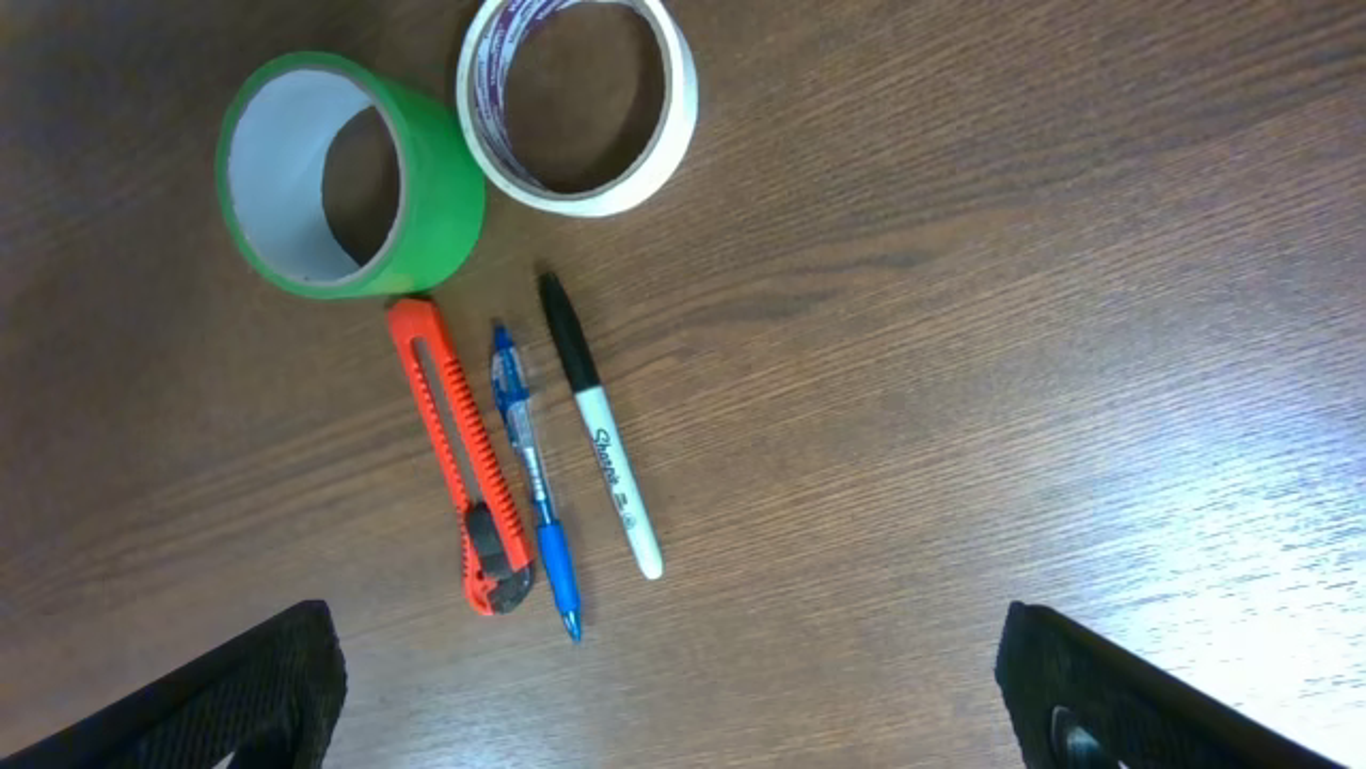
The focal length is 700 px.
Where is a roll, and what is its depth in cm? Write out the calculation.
Pixel: (310, 88)
Opposite edges: (350, 63), (350, 295)
Span in pixels = 295 - 63 = 232 px
Physical span ≈ 8.4 cm
Distance from the camera = focal length × physical span / span in pixels = 700 × 8.4 / 232 = 25.3 cm
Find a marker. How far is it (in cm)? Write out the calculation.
Pixel: (577, 359)
Opposite edges: (545, 273), (656, 578)
Span in pixels = √((656 - 545)² + (578 - 273)²) = 325 px
Physical span ≈ 13.9 cm
Distance from the camera = focal length × physical span / span in pixels = 700 × 13.9 / 325 = 29.9 cm
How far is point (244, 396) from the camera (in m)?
0.345
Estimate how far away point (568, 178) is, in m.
0.288
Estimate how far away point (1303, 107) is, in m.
0.225
